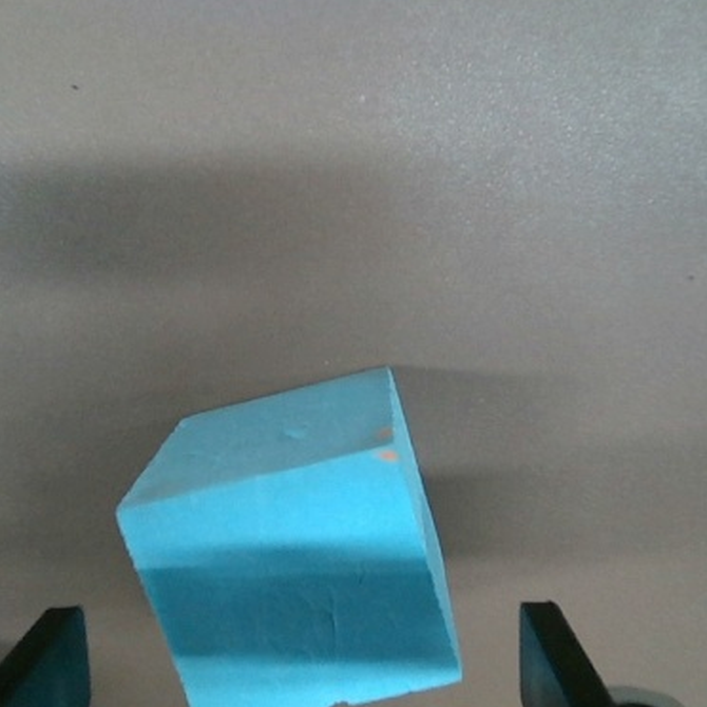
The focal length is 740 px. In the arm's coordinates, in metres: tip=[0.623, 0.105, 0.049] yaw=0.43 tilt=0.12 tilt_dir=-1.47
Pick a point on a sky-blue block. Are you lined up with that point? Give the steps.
Sky-blue block: pixel (280, 535)
Where the gripper would land: (305, 614)
Offset right in the picture ≈ -0.004 m
Offset up in the picture ≈ 0.022 m
Picture right, in the arm's axes = (cos(yaw), sin(yaw)) = (cos(0.43), sin(0.43)) = (0.909, 0.417)
Picture up, in the arm's axes = (-sin(yaw), cos(yaw)) = (-0.417, 0.909)
Move = offset right × picture right + offset up × picture up = -0.004 × (0.909, 0.417) + 0.022 × (-0.417, 0.909) = (-0.013, 0.018) m
New position = tip + move = (0.623, 0.105) + (-0.013, 0.018) = (0.610, 0.123) m
Length of the move = √((-0.013)² + 0.018²) = 0.022 m
Lined up (within 0.02 m)? 0.022 ≥ 0.02, so no
